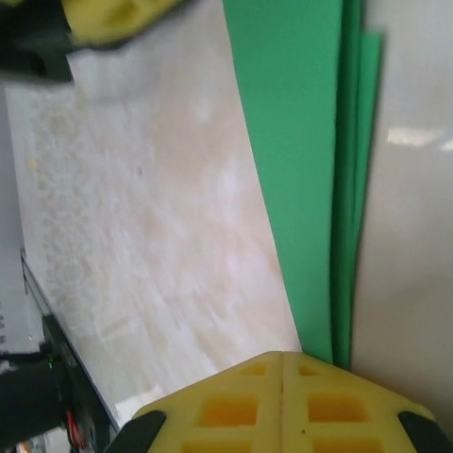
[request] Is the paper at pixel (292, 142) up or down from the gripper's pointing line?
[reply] up
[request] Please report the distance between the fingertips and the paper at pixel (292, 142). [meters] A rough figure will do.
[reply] 0.06 meters
